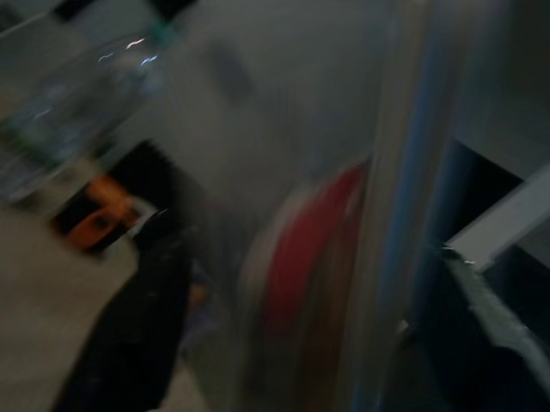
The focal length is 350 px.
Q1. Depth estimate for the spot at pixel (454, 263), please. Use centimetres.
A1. The spot at pixel (454, 263) sits about 7.8 cm away.

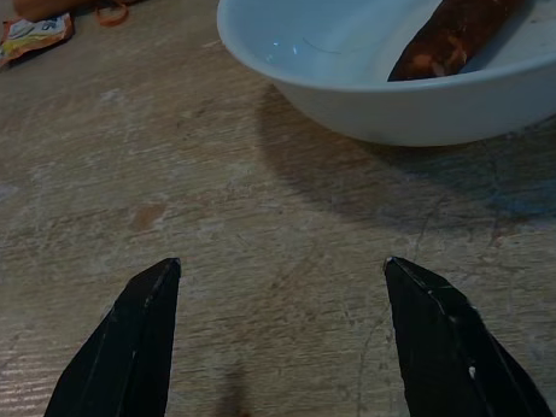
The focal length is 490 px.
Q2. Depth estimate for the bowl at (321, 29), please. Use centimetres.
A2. The bowl at (321, 29) sits about 20.9 cm away.

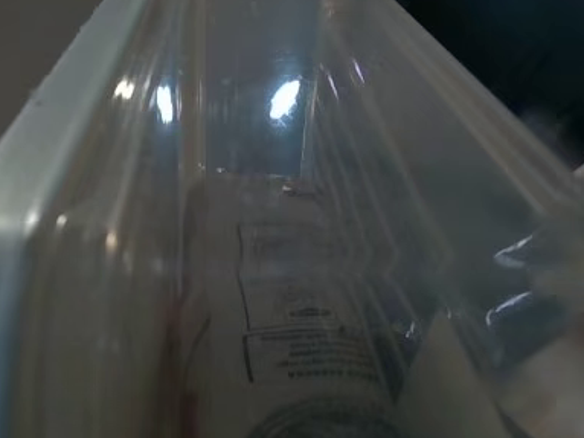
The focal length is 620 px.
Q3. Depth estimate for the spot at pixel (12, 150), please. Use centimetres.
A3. The spot at pixel (12, 150) sits about 11.1 cm away.

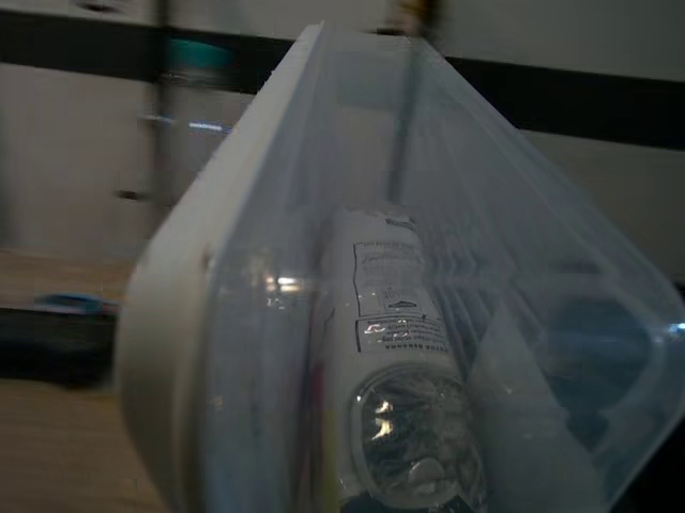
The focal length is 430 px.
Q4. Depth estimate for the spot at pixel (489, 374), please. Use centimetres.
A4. The spot at pixel (489, 374) sits about 14.5 cm away.

